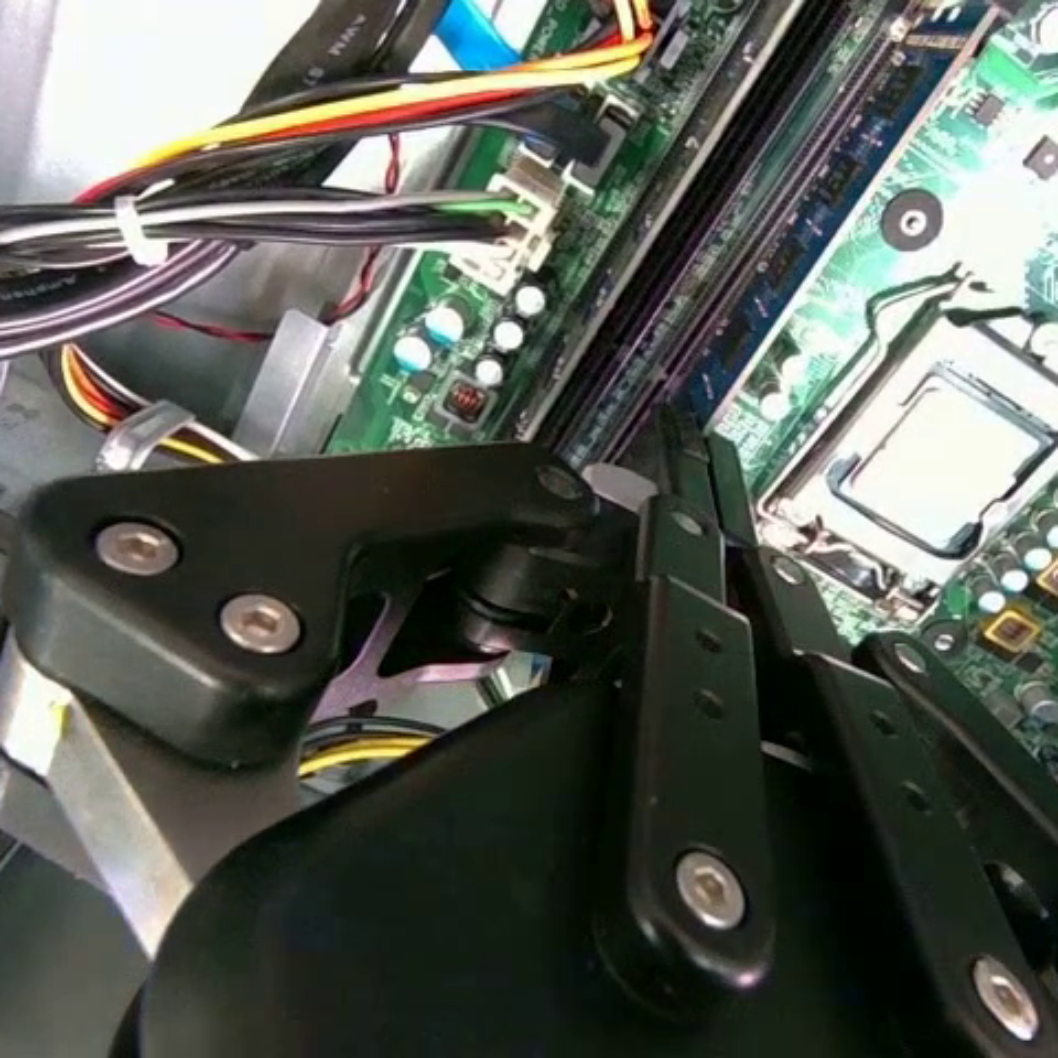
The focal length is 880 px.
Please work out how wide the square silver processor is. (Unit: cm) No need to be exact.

Approx. 6 centimeters

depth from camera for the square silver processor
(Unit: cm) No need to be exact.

Approx. 19 centimeters

